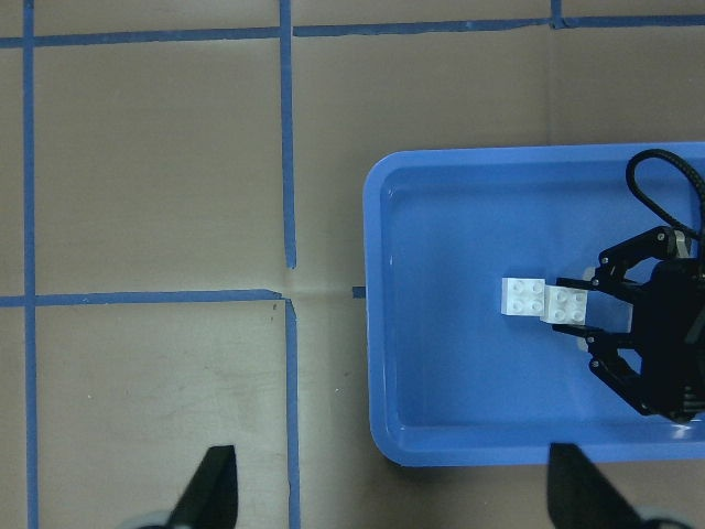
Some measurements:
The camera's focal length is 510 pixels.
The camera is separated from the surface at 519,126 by 0.46 metres.
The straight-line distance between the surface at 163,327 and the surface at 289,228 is 0.15 metres.
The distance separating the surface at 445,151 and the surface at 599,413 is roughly 0.27 metres.
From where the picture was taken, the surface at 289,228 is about 0.47 metres away.
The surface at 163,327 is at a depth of 0.47 metres.
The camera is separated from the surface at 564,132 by 0.46 metres.
